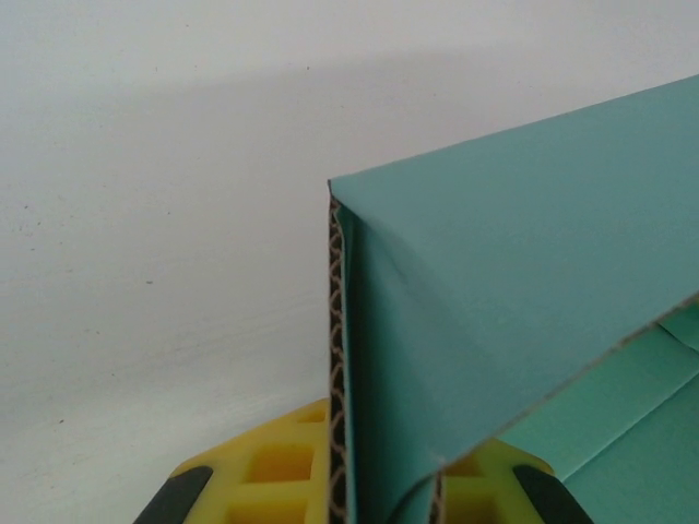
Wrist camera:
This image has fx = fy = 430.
sensor-to-pixel 193,78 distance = 226 millimeters
pixel 245,249 depth (from camera) = 206 millimeters
pixel 297,318 z-depth = 203 millimeters
pixel 518,473 depth value = 61 millimeters
